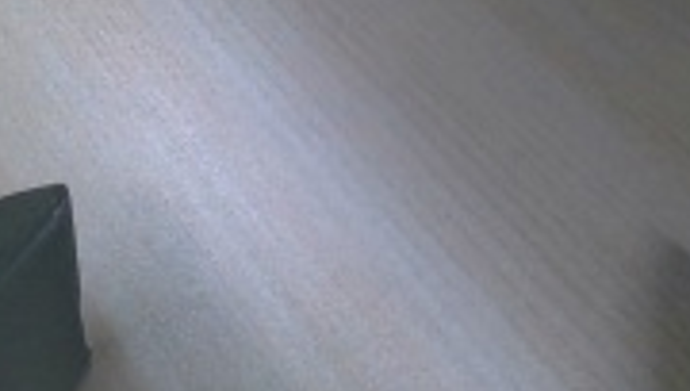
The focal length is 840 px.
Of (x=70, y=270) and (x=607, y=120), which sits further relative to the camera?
(x=607, y=120)

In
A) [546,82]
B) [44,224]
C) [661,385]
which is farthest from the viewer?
[546,82]

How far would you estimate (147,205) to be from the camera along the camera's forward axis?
0.368ft

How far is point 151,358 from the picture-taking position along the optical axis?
4.03 inches

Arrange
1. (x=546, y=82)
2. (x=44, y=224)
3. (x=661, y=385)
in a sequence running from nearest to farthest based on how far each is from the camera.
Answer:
(x=44, y=224), (x=661, y=385), (x=546, y=82)

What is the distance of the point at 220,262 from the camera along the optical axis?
108 mm

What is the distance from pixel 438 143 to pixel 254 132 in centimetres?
2.6

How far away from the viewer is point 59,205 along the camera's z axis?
0.273ft

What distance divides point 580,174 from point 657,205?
0.011m

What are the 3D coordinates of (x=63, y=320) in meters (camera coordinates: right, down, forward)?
(-0.028, 0.013, 0.084)

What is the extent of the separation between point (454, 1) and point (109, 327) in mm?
69

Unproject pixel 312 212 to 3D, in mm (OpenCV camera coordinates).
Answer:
(-4, 2, 111)

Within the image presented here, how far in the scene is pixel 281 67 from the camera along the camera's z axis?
12.2 cm

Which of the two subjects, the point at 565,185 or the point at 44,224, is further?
the point at 565,185

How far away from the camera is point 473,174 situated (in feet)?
0.373

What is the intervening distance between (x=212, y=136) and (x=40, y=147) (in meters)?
0.024

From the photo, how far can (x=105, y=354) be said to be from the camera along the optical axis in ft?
0.336

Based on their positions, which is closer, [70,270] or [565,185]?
[70,270]

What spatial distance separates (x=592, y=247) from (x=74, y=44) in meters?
0.080

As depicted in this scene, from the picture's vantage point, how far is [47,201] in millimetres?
83

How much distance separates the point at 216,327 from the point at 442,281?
29 mm

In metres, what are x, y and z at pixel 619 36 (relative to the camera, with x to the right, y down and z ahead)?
(0.041, -0.024, 0.124)

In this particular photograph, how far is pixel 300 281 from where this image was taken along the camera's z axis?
107mm
